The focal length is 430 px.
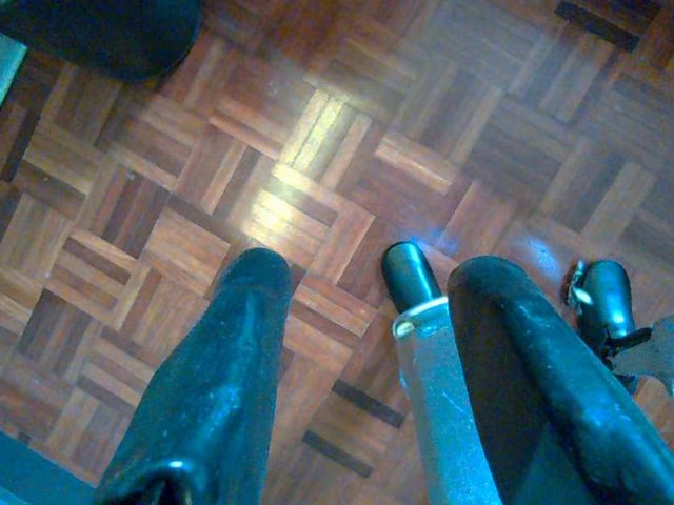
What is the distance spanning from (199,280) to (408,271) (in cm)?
34.2

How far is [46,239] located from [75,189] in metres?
0.100

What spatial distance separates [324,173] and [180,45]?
0.284 meters

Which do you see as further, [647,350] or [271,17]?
[271,17]

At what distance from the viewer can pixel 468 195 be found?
2.163ft

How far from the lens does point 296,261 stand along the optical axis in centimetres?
68.8

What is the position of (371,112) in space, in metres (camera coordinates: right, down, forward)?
(0.054, -0.220, 0.658)

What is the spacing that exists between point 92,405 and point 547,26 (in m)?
0.966

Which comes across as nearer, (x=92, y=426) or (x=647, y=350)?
(x=647, y=350)

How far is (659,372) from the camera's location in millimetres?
516

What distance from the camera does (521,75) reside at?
2.096ft

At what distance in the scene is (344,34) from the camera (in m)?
0.651

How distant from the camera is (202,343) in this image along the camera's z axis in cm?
6.2

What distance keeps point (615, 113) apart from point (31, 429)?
110.4 centimetres

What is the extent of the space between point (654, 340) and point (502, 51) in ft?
1.496

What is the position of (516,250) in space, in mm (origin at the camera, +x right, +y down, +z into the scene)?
(282, -4, 659)

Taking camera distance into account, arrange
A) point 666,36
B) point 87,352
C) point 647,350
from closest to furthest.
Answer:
point 647,350 < point 666,36 < point 87,352

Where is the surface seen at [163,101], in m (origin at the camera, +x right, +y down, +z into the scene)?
(-0.280, -0.247, 0.687)

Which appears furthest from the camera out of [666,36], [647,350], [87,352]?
[87,352]

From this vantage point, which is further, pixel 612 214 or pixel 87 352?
pixel 87 352

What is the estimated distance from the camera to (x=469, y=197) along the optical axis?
659mm

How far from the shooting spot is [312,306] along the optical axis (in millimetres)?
691

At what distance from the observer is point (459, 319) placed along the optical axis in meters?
0.098
